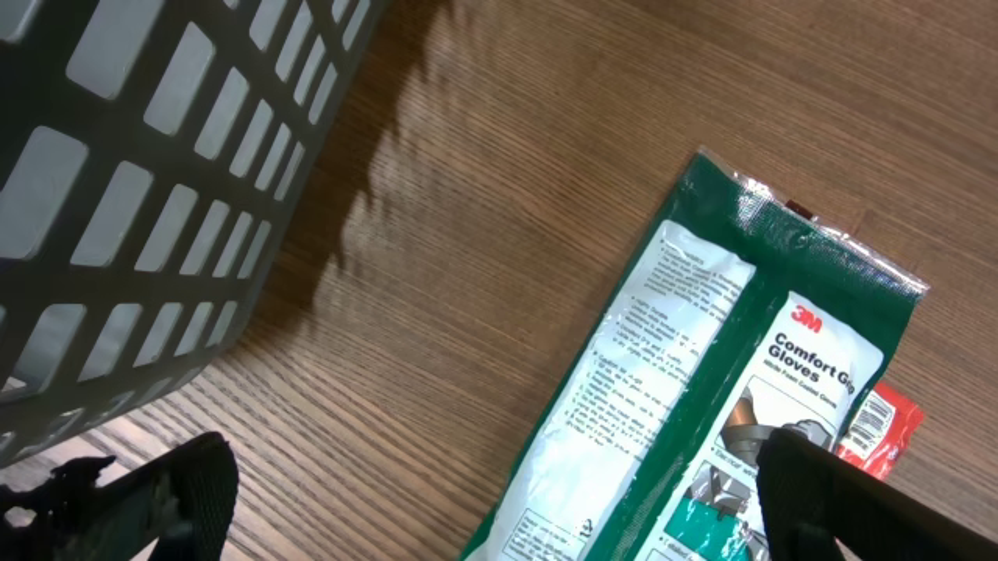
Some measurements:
left/right distance from the fingertips to the packet at (889, 419)
(Unit: centimetres) Round it. Count right as positive.
Answer: 20
Along the gripper's forward direction, how far do the fingertips have left to the packet at (889, 419) (centimetres)? Round it.
Answer: 13
